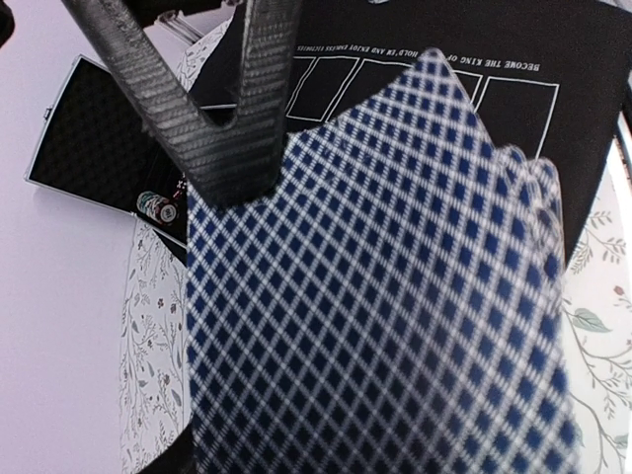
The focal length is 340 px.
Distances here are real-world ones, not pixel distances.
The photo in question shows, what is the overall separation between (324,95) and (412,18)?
14.6 cm

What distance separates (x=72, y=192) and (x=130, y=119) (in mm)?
152

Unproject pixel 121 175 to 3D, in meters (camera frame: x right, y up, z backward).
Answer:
(-0.321, 0.096, -0.497)

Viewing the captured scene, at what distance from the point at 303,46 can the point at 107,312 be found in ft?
1.808

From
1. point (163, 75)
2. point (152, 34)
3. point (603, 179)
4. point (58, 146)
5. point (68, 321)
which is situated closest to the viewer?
point (163, 75)

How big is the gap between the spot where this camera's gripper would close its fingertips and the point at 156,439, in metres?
0.478

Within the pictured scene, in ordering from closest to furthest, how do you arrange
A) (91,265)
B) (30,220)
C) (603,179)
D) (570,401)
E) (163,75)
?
(163,75) → (570,401) → (603,179) → (30,220) → (91,265)

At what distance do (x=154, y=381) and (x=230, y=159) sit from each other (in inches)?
19.84

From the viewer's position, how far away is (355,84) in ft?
1.162

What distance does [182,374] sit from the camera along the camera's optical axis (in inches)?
15.99

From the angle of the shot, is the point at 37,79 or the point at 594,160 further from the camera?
the point at 37,79

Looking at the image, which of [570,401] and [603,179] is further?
[603,179]

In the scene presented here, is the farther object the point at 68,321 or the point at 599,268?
the point at 68,321

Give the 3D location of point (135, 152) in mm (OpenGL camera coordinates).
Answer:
(-302, 136, -508)

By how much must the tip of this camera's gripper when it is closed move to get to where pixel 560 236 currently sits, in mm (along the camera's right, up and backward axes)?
(173, 49, -100)

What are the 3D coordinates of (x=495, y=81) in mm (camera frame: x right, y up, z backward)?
(164, 137, -253)

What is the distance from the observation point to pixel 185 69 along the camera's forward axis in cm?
66.3

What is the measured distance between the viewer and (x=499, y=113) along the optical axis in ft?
0.809

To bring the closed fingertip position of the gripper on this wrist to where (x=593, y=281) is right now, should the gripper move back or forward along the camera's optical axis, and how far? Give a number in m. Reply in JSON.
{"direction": "forward", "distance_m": 0.089}

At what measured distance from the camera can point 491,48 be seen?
0.261 m

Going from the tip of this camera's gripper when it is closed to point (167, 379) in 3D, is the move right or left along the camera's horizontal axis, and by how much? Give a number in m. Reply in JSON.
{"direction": "left", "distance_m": 0.210}

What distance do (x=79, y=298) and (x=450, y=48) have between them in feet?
2.137

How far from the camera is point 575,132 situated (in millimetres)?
196

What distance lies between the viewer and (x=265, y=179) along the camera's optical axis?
6.4 centimetres

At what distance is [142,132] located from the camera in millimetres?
507

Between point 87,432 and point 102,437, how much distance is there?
32 millimetres

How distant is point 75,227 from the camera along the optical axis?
1.603 ft
